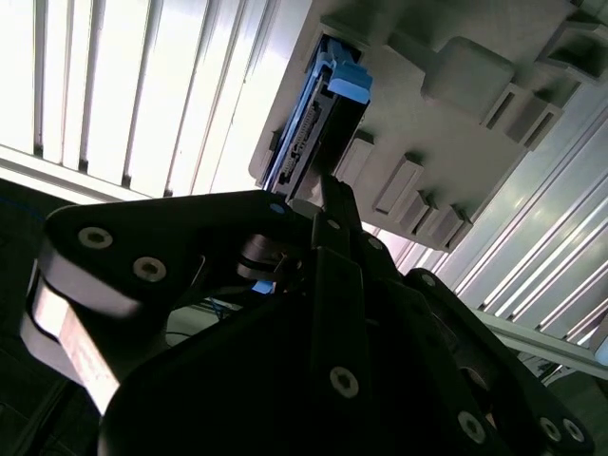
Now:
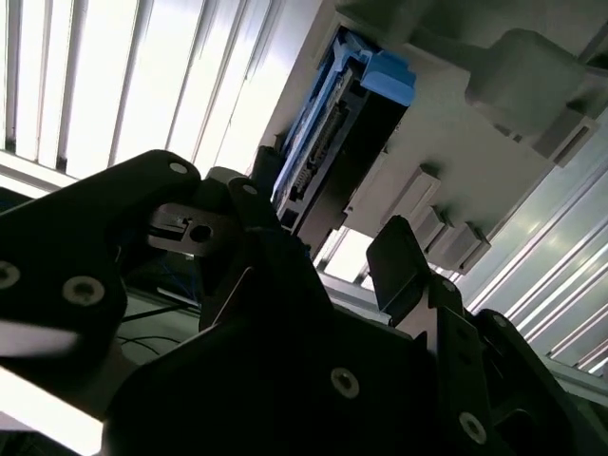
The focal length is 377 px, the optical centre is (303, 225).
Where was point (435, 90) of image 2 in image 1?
[414, 85]
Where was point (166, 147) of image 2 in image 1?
[176, 146]
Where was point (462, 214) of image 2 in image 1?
[447, 197]
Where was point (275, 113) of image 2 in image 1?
[272, 113]
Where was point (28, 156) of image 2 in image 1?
[53, 159]
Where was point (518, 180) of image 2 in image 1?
[496, 163]
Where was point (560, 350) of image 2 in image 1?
[549, 322]
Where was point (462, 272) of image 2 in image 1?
[448, 250]
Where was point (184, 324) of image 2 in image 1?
[200, 321]
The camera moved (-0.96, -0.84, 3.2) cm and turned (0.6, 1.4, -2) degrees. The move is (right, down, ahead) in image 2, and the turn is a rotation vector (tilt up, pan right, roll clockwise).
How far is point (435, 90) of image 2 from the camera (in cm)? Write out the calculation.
In image 1: (414, 85)
Lens distortion: small
Corrected for the turn = (414, 85) rotated by (-0.6, -1.4, 2) degrees = (408, 94)
Disparity in x = 408 − 435 = -27 px
Pixels from centre = 408 − 303 = 105 px
Depth = (focal length × move right − pixels from centre × move ahead) / disparity = (377 × (-0.96) − 105 × 3.2) / (-27) = (-361.92 − 336) / (-27) = -697.92 / (-27) = 25.8 cm
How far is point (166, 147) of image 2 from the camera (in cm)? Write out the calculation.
In image 1: (176, 146)
Lens distortion: small
Corrected for the turn = (176, 146) rotated by (-0.6, -1.4, 2) degrees = (169, 145)
Disparity in x = 169 − 166 = 3 px, too small to triangulate
Depth by eye ≈ 29.8 cm
